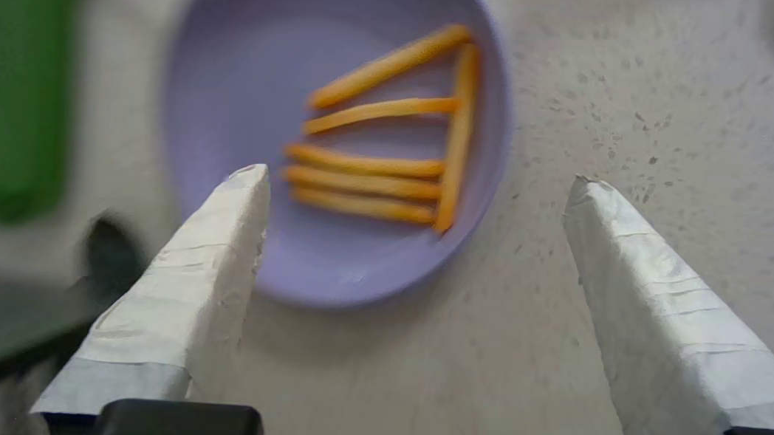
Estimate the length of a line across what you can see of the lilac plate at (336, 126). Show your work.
Real size ≈ 19.3 cm
Edge pixels: (165, 126), (510, 126)
Size in the image = 510 − 165 = 345 px
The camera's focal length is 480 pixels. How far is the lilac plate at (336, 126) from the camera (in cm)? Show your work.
Depth = focal length × real size ÷ size in the image = 480 × 19.3 ÷ 345 = 26.9 cm
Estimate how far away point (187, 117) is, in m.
0.276
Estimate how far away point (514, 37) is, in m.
0.235
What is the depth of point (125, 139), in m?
0.320
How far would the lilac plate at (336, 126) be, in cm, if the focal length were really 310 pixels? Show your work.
Depth = focal length × real size ÷ size in the image = 310 × 19.3 ÷ 345 = 17.3 cm
